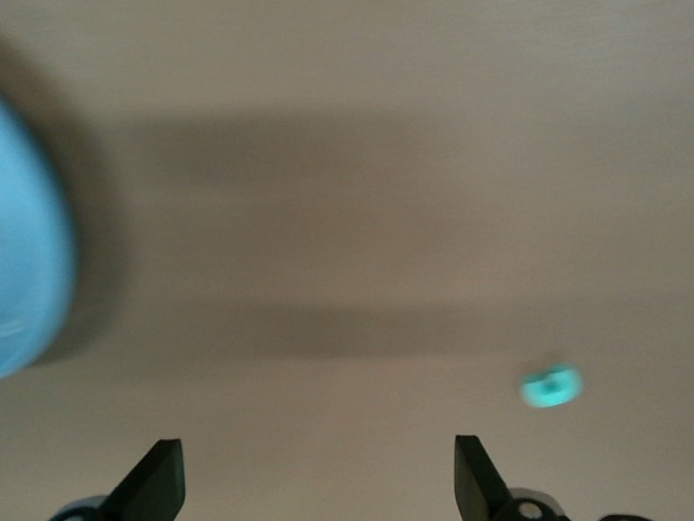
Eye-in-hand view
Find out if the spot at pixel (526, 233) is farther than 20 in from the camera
No.

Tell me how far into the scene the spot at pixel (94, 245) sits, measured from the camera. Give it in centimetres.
Approx. 24.0 cm.

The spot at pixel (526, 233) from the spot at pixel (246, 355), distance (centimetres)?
Approx. 16.3 cm.

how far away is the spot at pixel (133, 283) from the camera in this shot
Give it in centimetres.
Approx. 24.7 cm.

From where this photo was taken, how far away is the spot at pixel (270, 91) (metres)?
Approx. 0.205 m.

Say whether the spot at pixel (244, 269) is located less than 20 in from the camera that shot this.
Yes.

